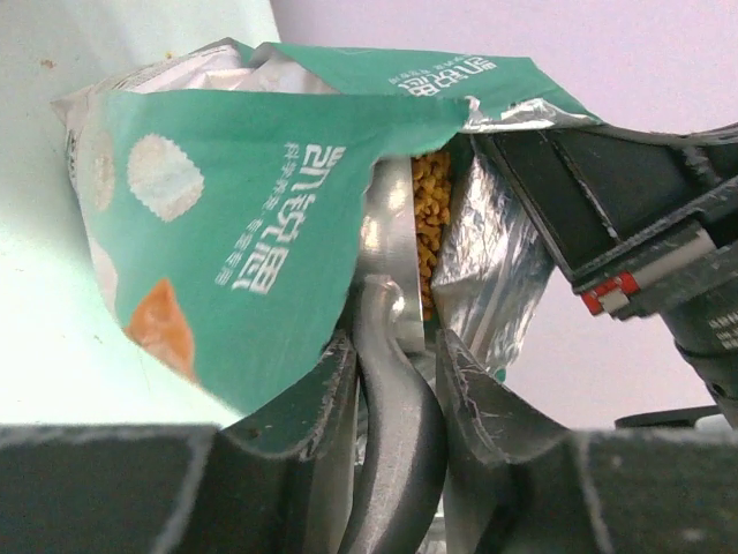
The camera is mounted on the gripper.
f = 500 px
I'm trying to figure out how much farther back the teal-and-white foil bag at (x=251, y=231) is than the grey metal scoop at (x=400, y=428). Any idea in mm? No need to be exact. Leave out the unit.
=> 60
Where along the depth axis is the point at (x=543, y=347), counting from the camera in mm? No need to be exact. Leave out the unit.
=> 796
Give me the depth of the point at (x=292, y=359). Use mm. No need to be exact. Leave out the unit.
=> 150
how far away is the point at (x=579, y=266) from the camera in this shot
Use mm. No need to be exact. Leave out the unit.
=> 192
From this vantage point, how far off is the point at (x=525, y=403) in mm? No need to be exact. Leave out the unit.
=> 87
